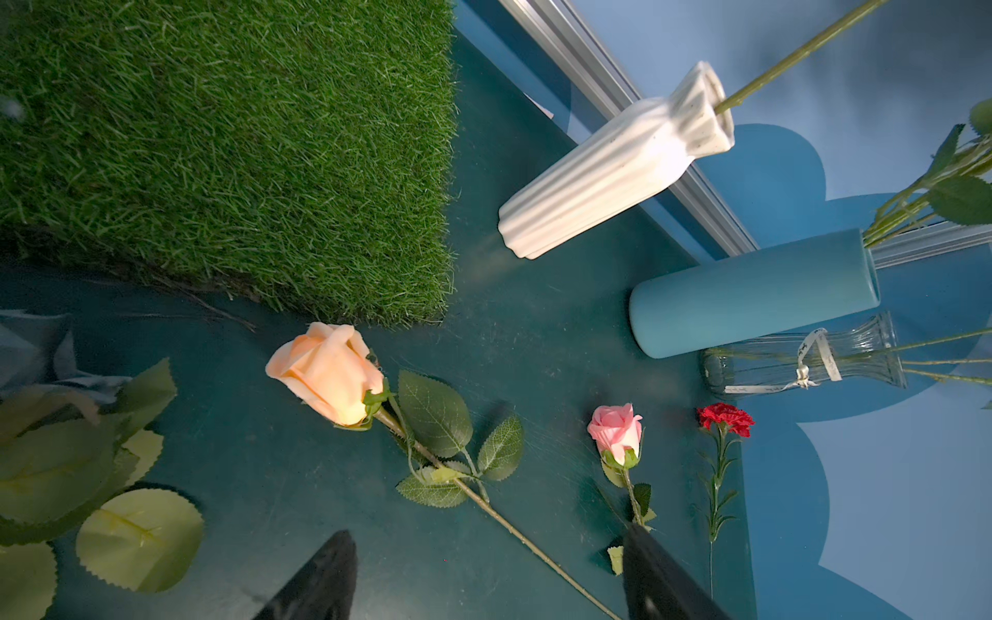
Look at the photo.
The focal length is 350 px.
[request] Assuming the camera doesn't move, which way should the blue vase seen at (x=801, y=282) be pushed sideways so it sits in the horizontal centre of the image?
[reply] Left
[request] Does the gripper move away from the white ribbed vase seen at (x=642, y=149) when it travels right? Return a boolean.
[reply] False
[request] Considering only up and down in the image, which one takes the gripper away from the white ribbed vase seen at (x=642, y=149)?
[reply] Down
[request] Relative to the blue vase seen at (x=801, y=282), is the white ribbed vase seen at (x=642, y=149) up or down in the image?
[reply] Up
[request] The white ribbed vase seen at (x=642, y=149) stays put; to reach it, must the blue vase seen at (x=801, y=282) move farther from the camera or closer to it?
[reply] Closer
